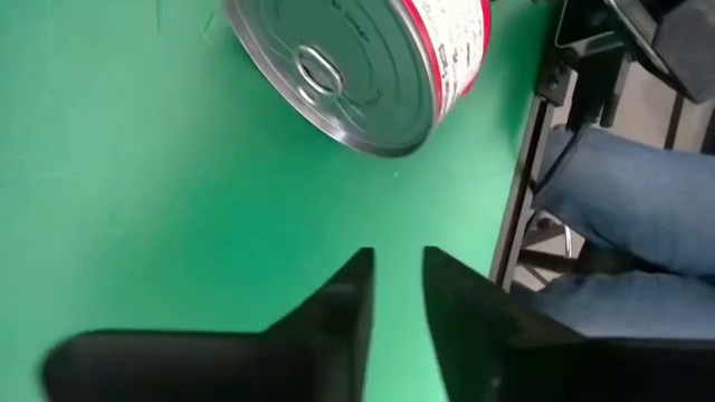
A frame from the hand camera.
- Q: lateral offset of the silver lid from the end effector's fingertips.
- left 0.4 inches
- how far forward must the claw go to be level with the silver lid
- 0.3 inches
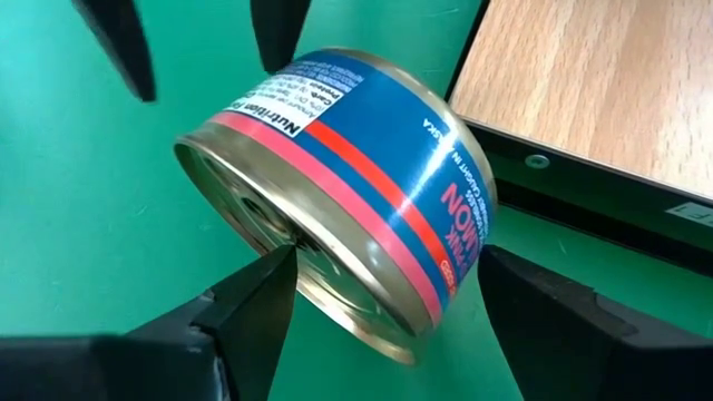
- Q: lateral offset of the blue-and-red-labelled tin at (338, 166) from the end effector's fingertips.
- left 0.6 inches
